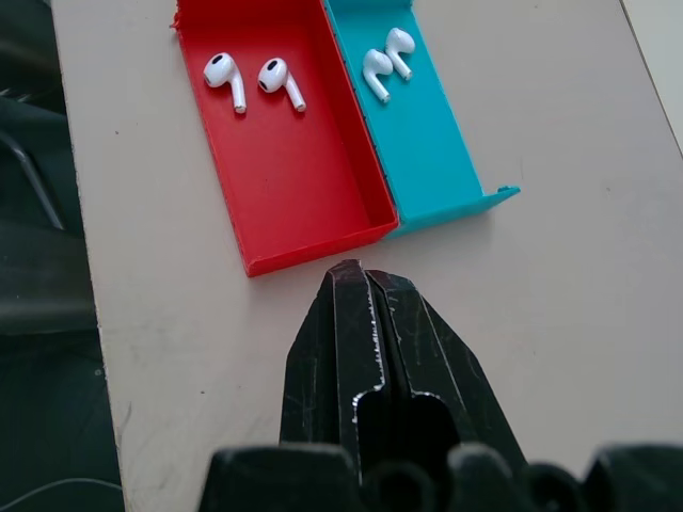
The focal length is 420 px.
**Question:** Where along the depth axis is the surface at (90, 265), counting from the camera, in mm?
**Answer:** 194 mm

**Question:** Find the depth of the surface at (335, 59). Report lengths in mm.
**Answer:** 218 mm

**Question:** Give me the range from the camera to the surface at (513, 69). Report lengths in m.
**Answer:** 0.278 m

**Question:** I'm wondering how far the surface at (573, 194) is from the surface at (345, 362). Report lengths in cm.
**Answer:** 25.7 cm

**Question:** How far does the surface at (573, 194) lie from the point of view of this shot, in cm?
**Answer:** 26.5 cm

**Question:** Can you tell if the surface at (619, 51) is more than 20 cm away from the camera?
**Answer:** yes

